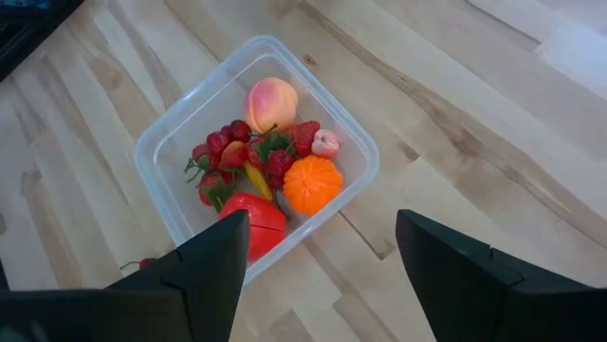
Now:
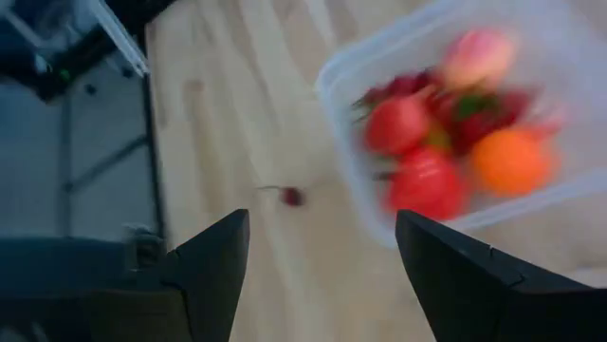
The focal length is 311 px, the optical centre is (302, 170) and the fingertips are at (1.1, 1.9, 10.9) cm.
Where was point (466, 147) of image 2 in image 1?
[277, 182]
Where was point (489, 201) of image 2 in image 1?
[301, 220]
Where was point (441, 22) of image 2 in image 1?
[230, 82]
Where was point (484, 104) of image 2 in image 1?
[281, 143]
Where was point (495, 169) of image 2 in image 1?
[300, 195]
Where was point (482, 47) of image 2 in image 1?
[266, 97]
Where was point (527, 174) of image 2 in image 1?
[325, 191]
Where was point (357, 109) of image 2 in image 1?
[188, 169]
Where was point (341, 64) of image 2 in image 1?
[157, 134]
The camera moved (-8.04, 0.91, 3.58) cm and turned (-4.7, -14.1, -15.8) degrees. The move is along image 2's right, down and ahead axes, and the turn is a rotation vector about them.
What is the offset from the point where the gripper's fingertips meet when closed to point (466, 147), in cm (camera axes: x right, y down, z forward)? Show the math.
Same point in image 1: (277, 182)
Lens distortion: small
Without the rotation = (277, 182) rotated by (4.7, 14.1, 15.8) degrees = (354, 160)
Parallax in x = 354 − 466 = -112 px
Pixels from centre = 354 − 302 = 52 px
Depth = (focal length × move right − pixels from centre × move ahead) / parallax = (311 × (-8.04) − 52 × 3.58) / (-112) = (-2500.44 − 186.16) / (-112) = -2686.6 / (-112) = 24.0 cm
Right of the camera = (x − centre x) × depth / focal length = (466 − 302) × 24.0 / 311 = 12.7 cm
Down from the camera = (y − centre y) × depth / focal length = (147 − 170) × 24.0 / 311 = -1.8 cm
From the fingertips = (right, down, depth) − fingertips = (12.7, -1.8, 24.0) − (1.1, 1.9, 10.9) = (11.6, -3.7, 13.1) cm
Would the fingertips close on that exact spot? no
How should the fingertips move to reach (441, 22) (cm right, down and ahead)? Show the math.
Same point in image 1: (230, 82)
Lens distortion: small
Without the rotation = (230, 82) rotated by (4.7, 14.1, 15.8) degrees = (336, 50)
Parallax in x = 336 − 441 = -105 px
Pixels from centre = 336 − 302 = 34 px
Depth = (focal length × move right − pixels from centre × move ahead) / parallax = (311 × (-8.04) − 34 × 3.58) / (-105) = (-2500.44 − 121.72) / (-105) = -2622.16 / (-105) = 25.0 cm
Right of the camera ≈ 11.3 cm
Down from the camera ≈ -12.0 cm
From the fingertips = (right, down, depth) − fingertips = (11.3, -12.0, 25.0) − (1.1, 1.9, 10.9) = (10.2, -13.9, 14.1) cm
Would the fingertips close on that exact spot? no
